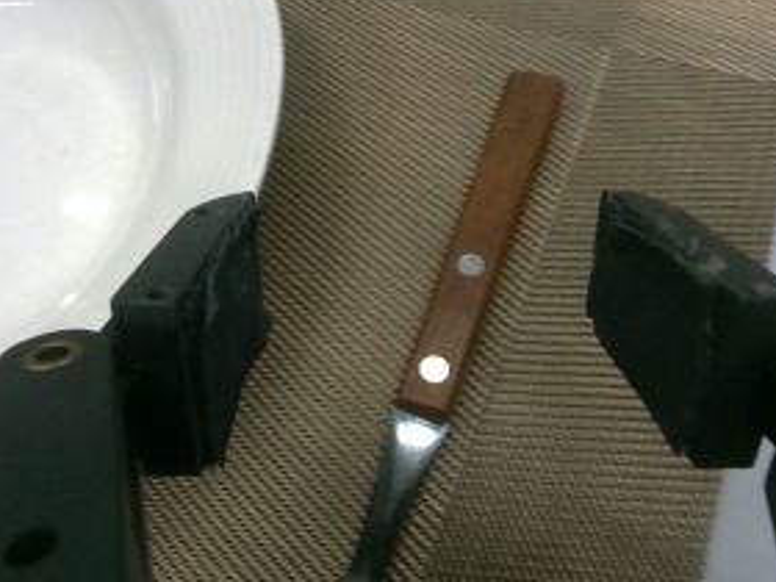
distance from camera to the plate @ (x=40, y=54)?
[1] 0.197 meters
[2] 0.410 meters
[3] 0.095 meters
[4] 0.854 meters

1

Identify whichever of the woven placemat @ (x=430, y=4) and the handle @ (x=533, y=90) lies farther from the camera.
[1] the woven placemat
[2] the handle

1

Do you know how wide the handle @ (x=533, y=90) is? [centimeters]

1.3 centimeters.

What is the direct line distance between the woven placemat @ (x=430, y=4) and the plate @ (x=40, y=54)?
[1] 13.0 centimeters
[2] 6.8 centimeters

1

